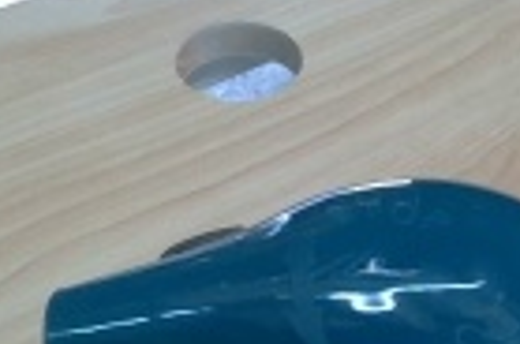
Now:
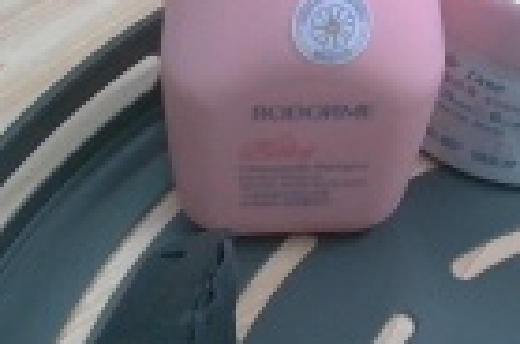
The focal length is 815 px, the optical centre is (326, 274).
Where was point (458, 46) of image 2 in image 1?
out of view
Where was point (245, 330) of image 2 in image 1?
out of view
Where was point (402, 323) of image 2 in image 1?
out of view
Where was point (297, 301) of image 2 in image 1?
out of view
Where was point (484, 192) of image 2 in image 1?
out of view
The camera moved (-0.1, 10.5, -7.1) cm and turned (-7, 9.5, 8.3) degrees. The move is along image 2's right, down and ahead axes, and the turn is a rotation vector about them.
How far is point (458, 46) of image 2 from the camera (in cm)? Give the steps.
Match in image 1: out of view, so can't triangulate
Estimated depth ≈ 22.9 cm
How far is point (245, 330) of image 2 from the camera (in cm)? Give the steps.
Match in image 1: out of view, so can't triangulate
Estimated depth ≈ 23.2 cm
